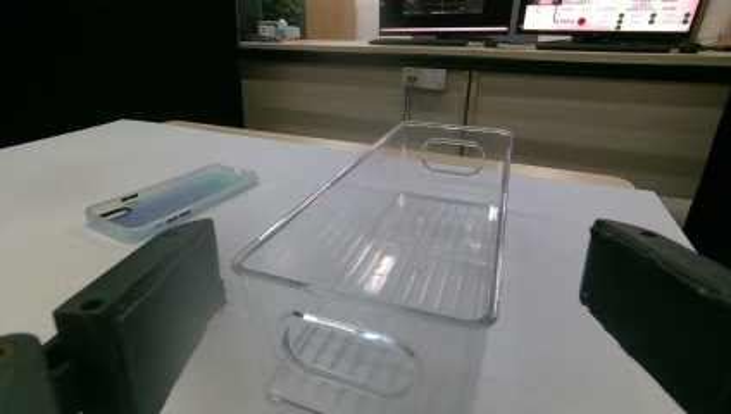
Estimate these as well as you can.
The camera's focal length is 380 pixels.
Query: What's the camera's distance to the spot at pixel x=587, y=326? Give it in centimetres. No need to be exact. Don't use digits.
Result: twenty-one centimetres
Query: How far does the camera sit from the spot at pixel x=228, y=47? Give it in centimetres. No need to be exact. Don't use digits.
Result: one hundred thirty-six centimetres
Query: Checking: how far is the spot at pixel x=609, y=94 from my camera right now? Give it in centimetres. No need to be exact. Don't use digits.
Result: one hundred thirty centimetres
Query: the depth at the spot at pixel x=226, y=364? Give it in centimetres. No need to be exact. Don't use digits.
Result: nineteen centimetres
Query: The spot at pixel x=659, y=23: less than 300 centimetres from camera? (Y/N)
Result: Y
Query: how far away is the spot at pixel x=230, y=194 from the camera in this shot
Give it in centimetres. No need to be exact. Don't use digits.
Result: thirty-seven centimetres
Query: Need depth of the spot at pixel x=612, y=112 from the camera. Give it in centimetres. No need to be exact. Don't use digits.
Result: one hundred thirty-three centimetres
